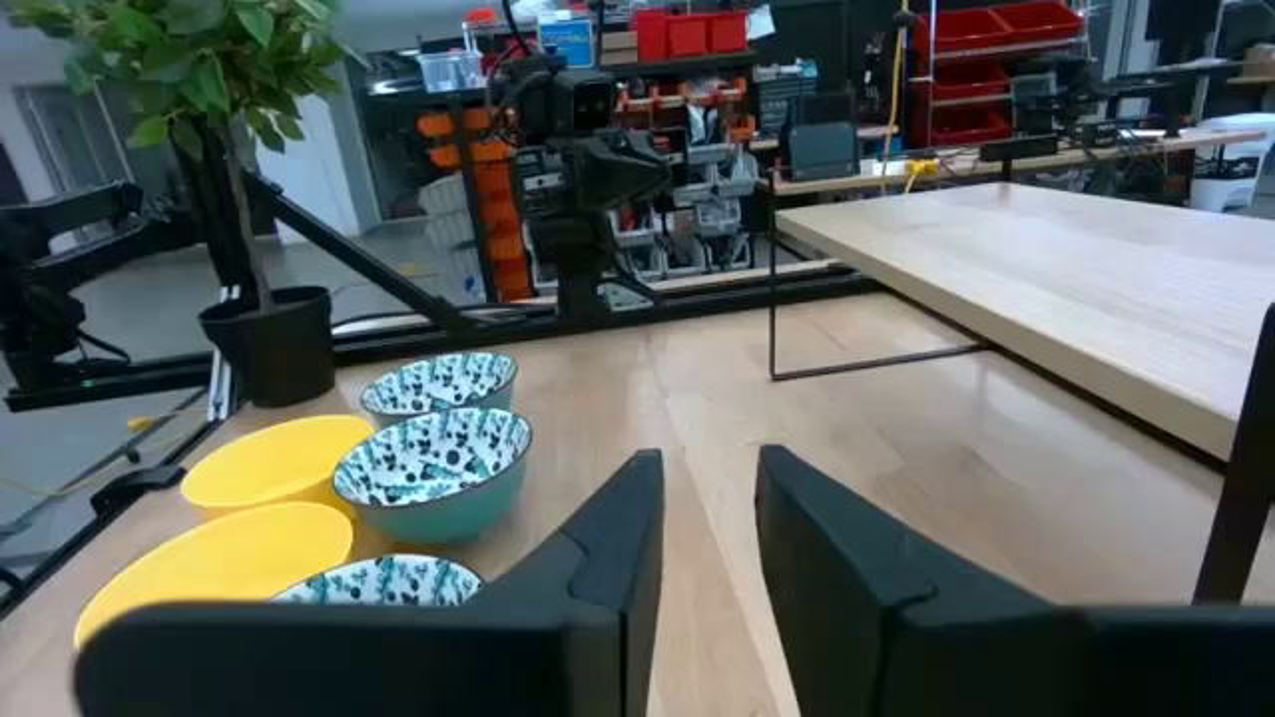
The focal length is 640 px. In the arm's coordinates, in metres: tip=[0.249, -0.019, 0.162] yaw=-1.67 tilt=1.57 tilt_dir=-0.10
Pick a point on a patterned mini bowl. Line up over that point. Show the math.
Patterned mini bowl: pixel (419, 580)
Where the gripper would land: below the image
Offset right in the image ~ -0.140 m
Offset up in the image ~ 0.160 m
Image right, in the arm's axes = (cos(yaw), sin(yaw)) = (cos(-1.67), sin(-1.67)) = (-0.099, -0.995)
Image up, in the arm's axes = (-sin(yaw), cos(yaw)) = (0.995, -0.099)
Move = offset right * image right + offset up * image up = -0.140 * (-0.099, -0.995) + 0.160 * (0.995, -0.099) = (0.173, 0.123) m
Goal = tip + move = (0.249, -0.019) + (0.173, 0.123) = (0.422, 0.104) m
Length of the move = sqrt(0.173**2 + 0.123**2) = 0.212 m
Already lined up (within 0.02 m)? 0.212 >= 0.02, so no
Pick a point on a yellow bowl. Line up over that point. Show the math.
Yellow bowl: pixel (250, 554)
Where the gripper would land: below the image
Offset right in the image ~ -0.250 m
Offset up in the image ~ 0.195 m
Image right, in the arm's axes = (cos(yaw), sin(yaw)) = (cos(-1.67), sin(-1.67)) = (-0.099, -0.995)
Image up, in the arm's axes = (-sin(yaw), cos(yaw)) = (0.995, -0.099)
Move = offset right * image right + offset up * image up = -0.250 * (-0.099, -0.995) + 0.195 * (0.995, -0.099) = (0.219, 0.229) m
Goal = tip + move = (0.249, -0.019) + (0.219, 0.229) = (0.468, 0.210) m
Length of the move = sqrt(0.219**2 + 0.229**2) = 0.317 m
Already lined up (within 0.02 m)? 0.317 >= 0.02, so no
